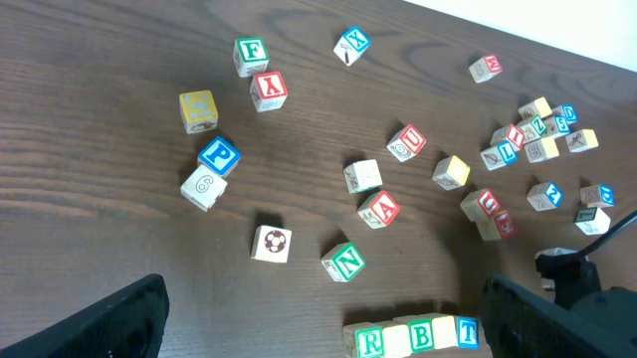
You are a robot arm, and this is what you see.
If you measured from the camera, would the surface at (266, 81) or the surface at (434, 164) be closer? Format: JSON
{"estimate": "surface at (266, 81)"}
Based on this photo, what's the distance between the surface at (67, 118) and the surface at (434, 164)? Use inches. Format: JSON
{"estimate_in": 16.4}
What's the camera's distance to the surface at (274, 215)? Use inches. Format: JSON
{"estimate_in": 13.5}
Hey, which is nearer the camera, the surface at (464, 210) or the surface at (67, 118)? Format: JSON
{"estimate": "surface at (67, 118)"}
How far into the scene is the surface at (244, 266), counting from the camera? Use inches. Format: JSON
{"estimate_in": 12.5}
